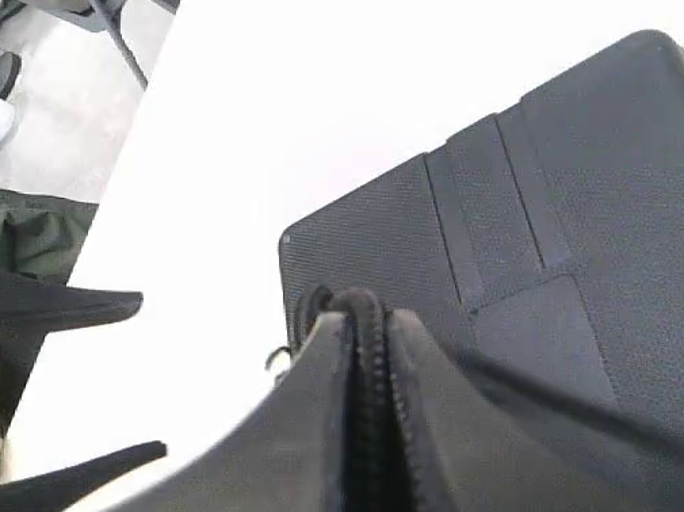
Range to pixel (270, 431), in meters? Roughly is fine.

0.08 m

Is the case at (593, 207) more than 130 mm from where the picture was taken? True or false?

true

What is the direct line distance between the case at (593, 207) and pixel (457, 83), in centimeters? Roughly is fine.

18 cm

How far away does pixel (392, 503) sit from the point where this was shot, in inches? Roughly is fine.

4 in

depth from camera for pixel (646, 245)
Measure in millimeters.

236 mm

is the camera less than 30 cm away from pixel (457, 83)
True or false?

false

